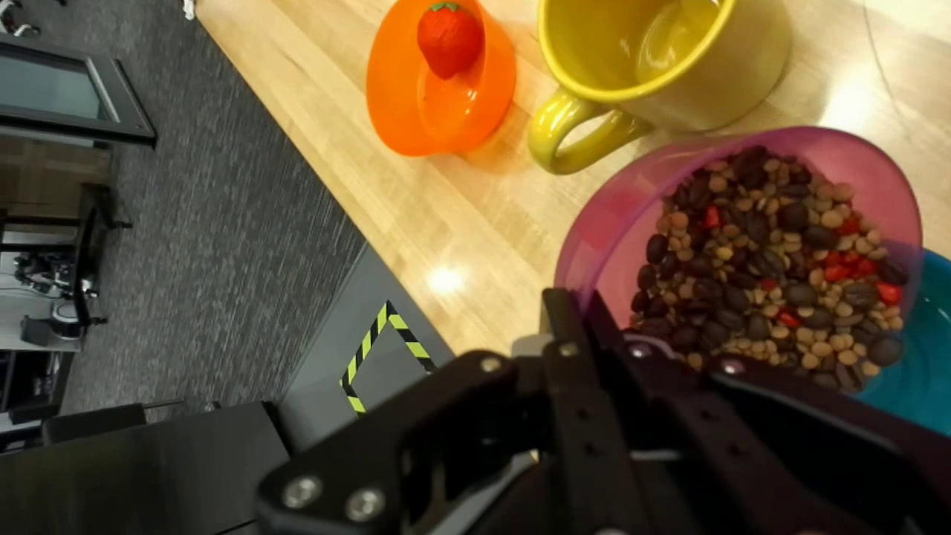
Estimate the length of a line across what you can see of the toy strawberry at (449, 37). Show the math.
True size ≈ 4.6 cm
Edge pixels: (420, 50), (482, 24)
Size in the image = √((482 - 420)² + (50 - 24)²) = 67 px
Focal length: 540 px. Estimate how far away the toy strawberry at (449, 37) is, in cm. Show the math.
Depth = focal length × true size / size in the image = 540 × 4.6 / 67 = 37.1 cm
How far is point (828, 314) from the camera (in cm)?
17.7
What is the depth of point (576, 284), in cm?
16.2
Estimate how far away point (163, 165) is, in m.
3.408
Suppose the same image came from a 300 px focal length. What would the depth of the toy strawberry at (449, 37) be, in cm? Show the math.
Depth = focal length × true size / size in the image = 300 × 4.6 / 67 = 20.6 cm
